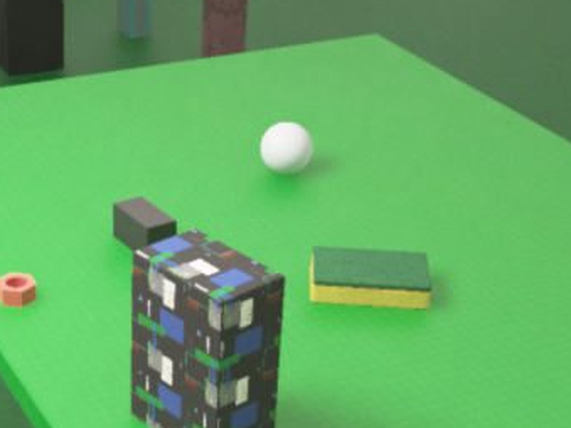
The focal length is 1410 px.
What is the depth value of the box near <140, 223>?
About 4.5 feet
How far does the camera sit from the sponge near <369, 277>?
About 4.3 feet
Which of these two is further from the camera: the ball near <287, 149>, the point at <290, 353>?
The ball near <287, 149>
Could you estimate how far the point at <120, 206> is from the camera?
About 4.6 feet
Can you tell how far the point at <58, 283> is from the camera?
About 4.3 feet
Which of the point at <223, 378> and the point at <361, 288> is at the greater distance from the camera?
The point at <361, 288>
